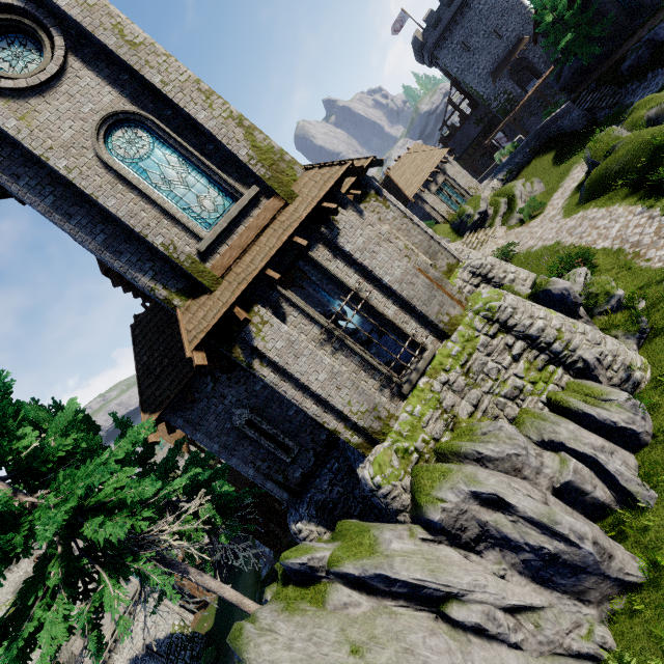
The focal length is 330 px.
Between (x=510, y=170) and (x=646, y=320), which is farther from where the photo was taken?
(x=510, y=170)

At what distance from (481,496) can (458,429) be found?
2.09m

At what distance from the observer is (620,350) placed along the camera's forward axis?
988 centimetres

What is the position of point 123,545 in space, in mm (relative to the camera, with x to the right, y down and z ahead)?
(-5003, 5127, 7984)

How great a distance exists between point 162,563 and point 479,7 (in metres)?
64.0

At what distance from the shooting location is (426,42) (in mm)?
45906

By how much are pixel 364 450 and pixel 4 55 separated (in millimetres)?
14518

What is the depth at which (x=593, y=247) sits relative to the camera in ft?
48.3

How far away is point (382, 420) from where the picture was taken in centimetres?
953

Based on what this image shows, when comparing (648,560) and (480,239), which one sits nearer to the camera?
(648,560)

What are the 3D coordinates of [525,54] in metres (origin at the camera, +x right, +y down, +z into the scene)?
(25.81, -37.02, 44.28)

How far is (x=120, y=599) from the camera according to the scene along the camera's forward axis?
244 inches

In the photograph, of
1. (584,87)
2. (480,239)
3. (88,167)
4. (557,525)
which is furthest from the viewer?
(584,87)

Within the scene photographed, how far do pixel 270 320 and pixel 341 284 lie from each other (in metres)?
2.41

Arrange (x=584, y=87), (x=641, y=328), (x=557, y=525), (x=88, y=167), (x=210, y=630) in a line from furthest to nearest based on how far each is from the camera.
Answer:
(x=210, y=630), (x=584, y=87), (x=641, y=328), (x=88, y=167), (x=557, y=525)

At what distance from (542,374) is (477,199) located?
71.3ft

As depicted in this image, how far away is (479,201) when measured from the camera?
26.8 meters

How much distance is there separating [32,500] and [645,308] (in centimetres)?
1814

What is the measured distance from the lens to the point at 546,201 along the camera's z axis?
78.0 ft

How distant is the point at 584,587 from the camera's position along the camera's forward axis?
23.2 feet

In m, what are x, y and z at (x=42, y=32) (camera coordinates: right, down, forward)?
(-7.73, -7.98, 8.85)

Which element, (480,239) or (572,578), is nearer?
(572,578)

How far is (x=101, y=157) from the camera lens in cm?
873
